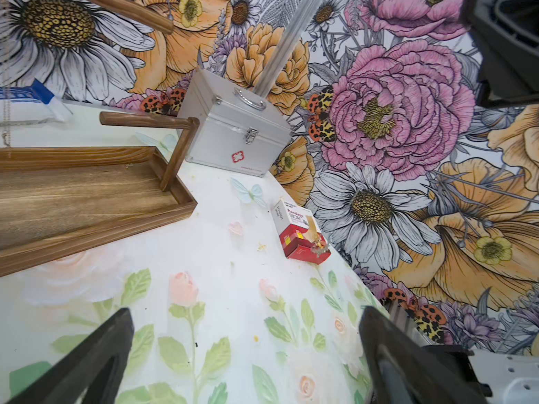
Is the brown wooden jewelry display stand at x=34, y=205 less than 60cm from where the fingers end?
yes
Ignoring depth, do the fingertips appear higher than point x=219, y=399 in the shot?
yes
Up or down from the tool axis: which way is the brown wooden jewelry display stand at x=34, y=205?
down
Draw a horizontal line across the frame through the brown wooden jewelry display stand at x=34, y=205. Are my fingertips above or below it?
below
